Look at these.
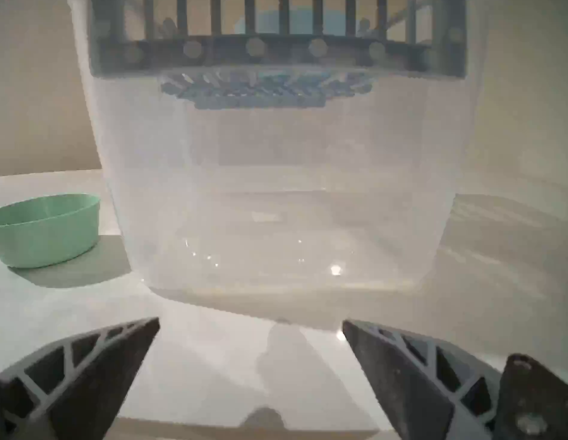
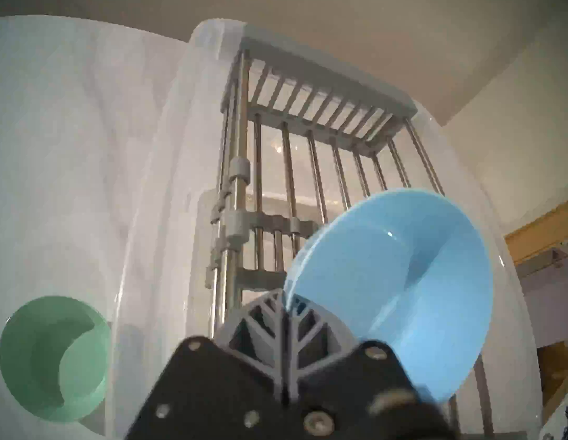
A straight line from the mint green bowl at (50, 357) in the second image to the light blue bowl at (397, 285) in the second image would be 13 in long.
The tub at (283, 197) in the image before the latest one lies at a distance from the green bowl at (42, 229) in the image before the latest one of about 8 in.
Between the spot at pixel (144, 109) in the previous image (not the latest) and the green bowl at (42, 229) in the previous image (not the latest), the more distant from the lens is the green bowl at (42, 229) in the previous image (not the latest).
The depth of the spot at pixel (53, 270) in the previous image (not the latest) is 9 in.
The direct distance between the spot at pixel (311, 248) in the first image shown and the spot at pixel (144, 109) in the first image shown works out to 5 in.
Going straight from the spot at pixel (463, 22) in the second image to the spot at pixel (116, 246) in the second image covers 45 in.
